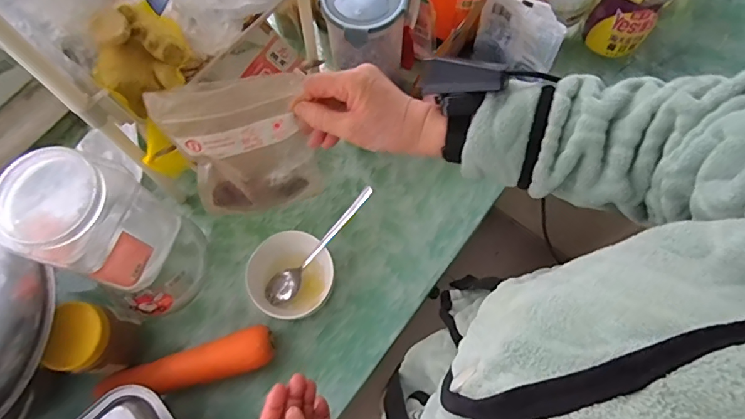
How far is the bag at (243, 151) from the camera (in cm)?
47.8
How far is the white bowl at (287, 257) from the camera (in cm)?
60.9
